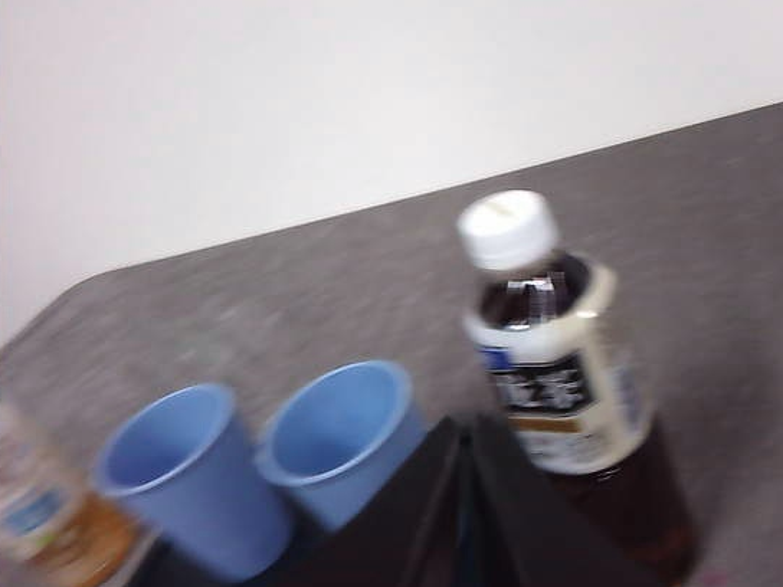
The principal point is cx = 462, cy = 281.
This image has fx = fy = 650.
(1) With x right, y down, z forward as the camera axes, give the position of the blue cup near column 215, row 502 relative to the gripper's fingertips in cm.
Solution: -14.0, 9.5, 24.3
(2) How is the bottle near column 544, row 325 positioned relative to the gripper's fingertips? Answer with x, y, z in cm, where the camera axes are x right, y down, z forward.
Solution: 2.9, -1.3, 11.3
